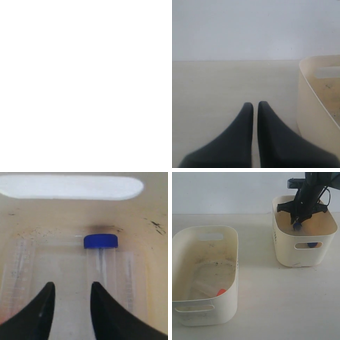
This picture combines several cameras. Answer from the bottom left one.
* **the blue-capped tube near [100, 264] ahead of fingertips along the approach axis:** 7.1cm
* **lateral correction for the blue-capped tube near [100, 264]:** 3.0cm right
